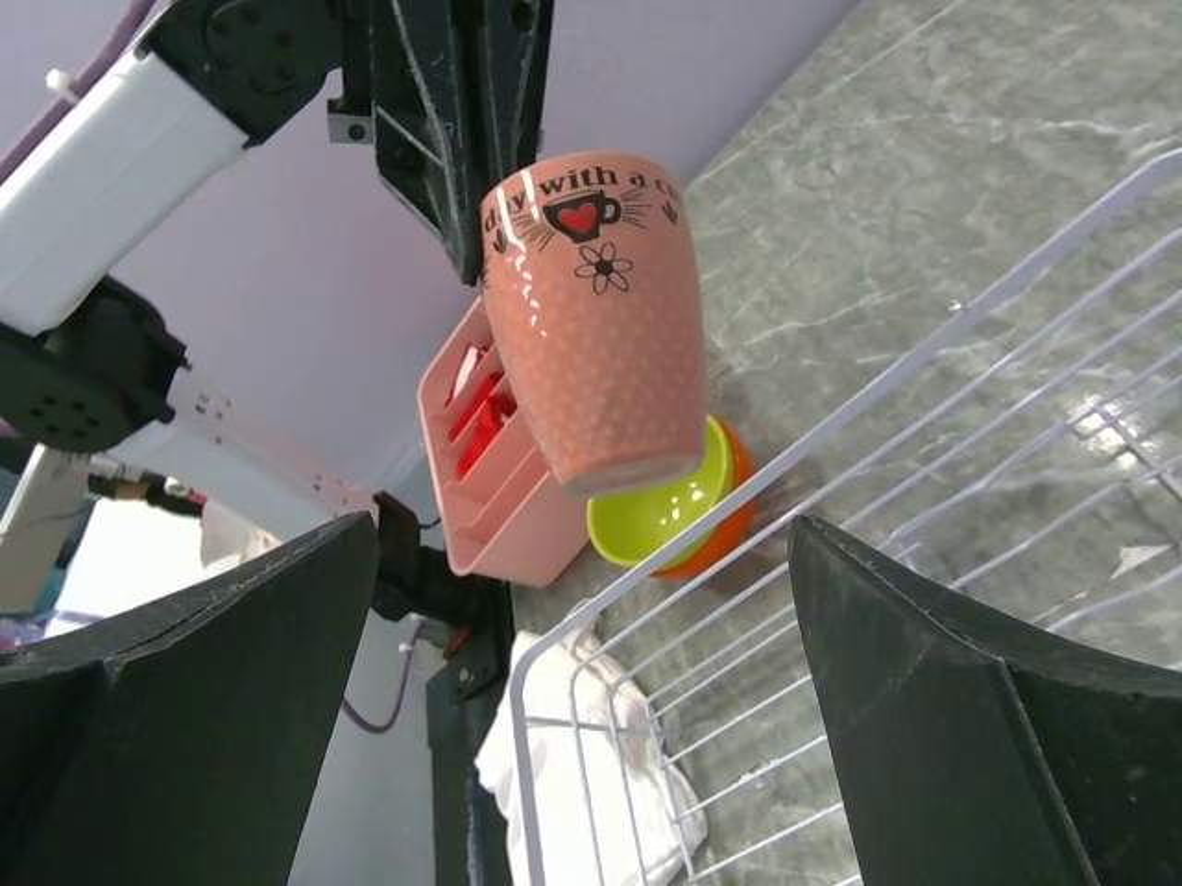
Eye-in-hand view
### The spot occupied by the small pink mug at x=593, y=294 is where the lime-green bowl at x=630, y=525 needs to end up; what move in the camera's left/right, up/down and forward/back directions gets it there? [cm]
2.0 cm left, 9.7 cm up and 29.9 cm back.

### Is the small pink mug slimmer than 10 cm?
Yes.

